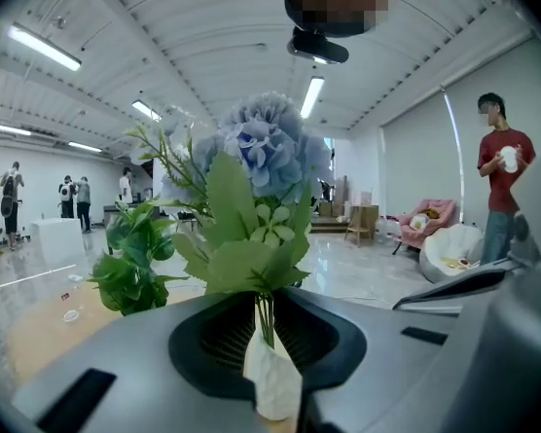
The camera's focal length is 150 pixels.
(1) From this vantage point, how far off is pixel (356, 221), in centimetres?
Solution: 262.1
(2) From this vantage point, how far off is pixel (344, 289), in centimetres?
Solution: 118.2
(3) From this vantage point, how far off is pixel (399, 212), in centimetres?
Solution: 245.0
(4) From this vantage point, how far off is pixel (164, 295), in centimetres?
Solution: 24.5
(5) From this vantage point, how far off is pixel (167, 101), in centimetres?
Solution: 213.7
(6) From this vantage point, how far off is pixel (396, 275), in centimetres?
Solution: 128.0
